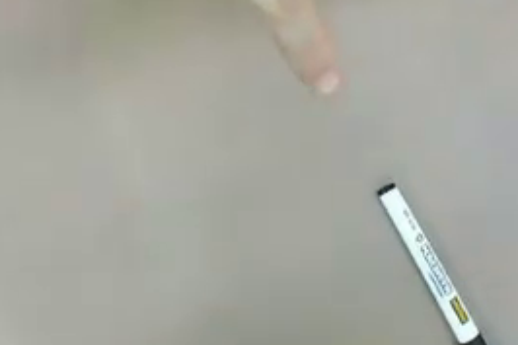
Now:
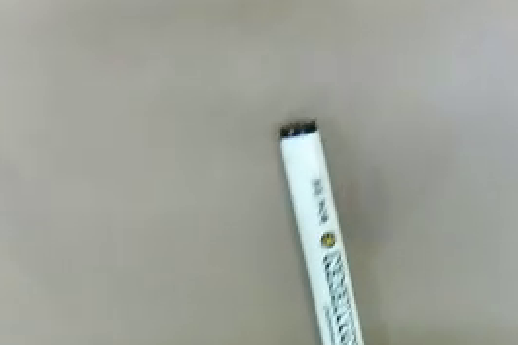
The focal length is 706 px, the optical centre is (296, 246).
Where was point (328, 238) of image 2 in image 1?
[419, 237]
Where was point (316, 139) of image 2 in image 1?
[397, 192]
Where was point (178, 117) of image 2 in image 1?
[324, 201]
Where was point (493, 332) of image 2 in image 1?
out of view
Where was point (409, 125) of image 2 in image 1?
[439, 167]
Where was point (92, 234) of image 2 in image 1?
[296, 277]
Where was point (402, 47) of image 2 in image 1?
[422, 130]
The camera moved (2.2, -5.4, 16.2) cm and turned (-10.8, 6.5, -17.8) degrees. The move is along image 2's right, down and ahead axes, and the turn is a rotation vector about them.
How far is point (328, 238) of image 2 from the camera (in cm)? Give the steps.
Match in image 1: (419, 237)
Lens distortion: small
Without the rotation = (419, 237) rotated by (10.8, -6.5, 17.8) degrees = (358, 131)
Shift in y = 131 − 238 = -107 px
Pixels from centre = 131 − 246 = -115 px
Depth = (focal length × move down − pixels from centre × move ahead) ÷ shift = (706 × (-5.4) − (-115) × 16.2) ÷ (-107) = (-3812.4 − (-1863)) ÷ (-107) = -1949.4 ÷ (-107) = 18.2 cm
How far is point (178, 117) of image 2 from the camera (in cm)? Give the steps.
Match in image 1: (324, 201)
Lens distortion: small
Without the rotation = (324, 201) rotated by (10.8, -6.5, 17.8) degrees = (278, 65)
Shift in x = 278 − 178 = 100 px
Pixels from centre = 278 − 296 = -18 px
Depth = (focal length × move right − pixels from centre × move ahead) ÷ shift = (706 × 2.2 − (-18) × 16.2) ÷ 100 = (1553.2 − (-291.6)) ÷ 100 = 1844.8 ÷ 100 = 18.4 cm
